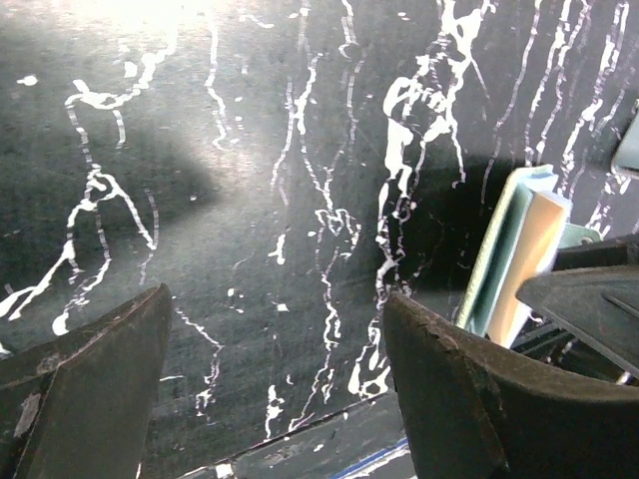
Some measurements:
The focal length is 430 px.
I'd like to know how much farther pixel 299,78 is than the table @ 65,150 from where the camera is. 0.043 m
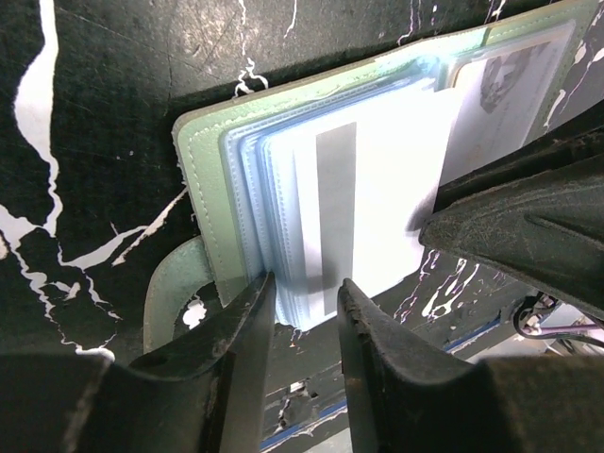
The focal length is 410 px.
I'd like to know how much farther pixel 51,318 is than pixel 161,87 from where the camera is. 0.023 m
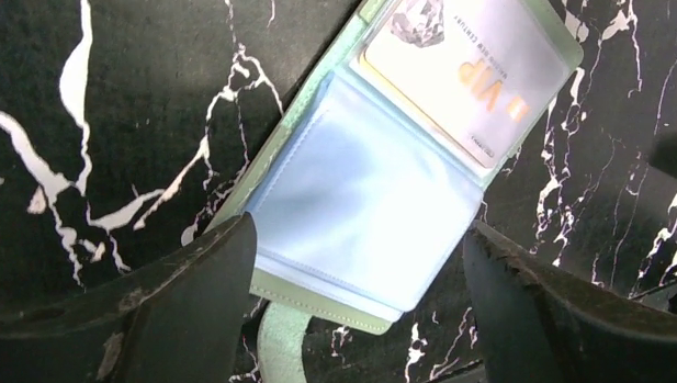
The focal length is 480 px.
I'd like to know how much farther pixel 409,314 is than pixel 427,141 from where the camera is. 0.050 m
